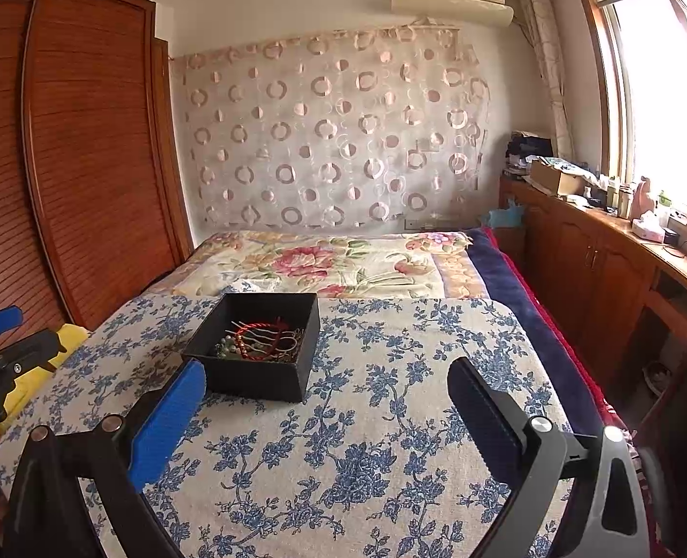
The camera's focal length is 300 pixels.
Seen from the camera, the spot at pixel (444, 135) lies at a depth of 6.1 feet.
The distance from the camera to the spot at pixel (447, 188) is 6.6 feet.
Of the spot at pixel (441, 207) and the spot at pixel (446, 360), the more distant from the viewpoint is the spot at pixel (441, 207).
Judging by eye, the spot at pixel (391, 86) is 5.7 feet from the camera.
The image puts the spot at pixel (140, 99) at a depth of 3.1 feet.
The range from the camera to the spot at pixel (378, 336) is 1.2 feet.
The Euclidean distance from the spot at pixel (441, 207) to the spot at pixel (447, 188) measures 0.5 feet.
